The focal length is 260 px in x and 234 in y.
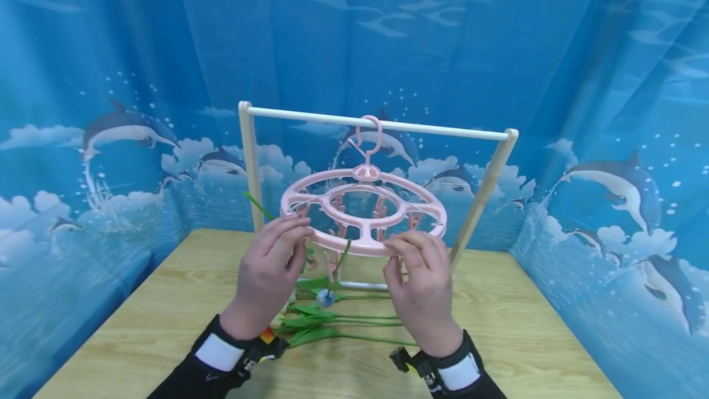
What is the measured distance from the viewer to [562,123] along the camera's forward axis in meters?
0.583

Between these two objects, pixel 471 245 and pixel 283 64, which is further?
pixel 471 245

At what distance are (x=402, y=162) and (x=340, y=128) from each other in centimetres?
17.6

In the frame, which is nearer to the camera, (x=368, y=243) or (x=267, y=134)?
(x=368, y=243)

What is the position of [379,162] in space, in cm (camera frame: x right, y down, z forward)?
(5.9, -10.0, 64.2)

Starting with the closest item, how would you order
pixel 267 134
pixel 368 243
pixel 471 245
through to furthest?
pixel 368 243
pixel 267 134
pixel 471 245

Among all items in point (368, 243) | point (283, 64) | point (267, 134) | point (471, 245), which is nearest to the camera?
point (368, 243)

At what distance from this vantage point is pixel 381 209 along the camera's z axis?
580 millimetres

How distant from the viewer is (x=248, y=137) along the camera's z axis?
1.416ft

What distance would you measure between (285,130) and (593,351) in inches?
34.78

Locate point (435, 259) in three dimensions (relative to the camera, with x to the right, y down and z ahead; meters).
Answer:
(0.100, 0.083, 0.332)

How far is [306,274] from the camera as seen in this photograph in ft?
1.871

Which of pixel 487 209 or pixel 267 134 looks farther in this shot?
pixel 487 209

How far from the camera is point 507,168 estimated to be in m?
0.635

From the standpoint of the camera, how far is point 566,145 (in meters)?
0.603

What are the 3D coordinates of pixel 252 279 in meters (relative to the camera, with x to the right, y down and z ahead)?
(-0.126, 0.108, 0.321)

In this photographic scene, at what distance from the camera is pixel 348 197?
28.20 inches

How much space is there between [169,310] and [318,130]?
534mm

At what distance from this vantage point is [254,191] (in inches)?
19.15

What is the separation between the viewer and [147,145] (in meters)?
0.563

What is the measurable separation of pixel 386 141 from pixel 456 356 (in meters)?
0.466

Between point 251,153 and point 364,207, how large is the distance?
36.2 centimetres

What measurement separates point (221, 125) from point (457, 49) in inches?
20.24
